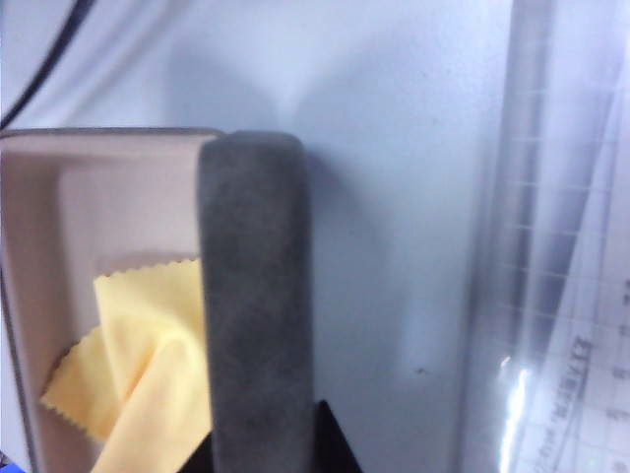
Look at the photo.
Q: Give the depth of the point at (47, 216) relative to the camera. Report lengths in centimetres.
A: I'd say 15.8 centimetres.
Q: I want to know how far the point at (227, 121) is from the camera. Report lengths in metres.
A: It's 0.138 metres away.
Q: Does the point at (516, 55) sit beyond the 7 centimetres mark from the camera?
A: yes
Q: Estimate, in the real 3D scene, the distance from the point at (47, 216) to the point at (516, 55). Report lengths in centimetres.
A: roughly 15.5 centimetres
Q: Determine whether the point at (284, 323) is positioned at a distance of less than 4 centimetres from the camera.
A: no
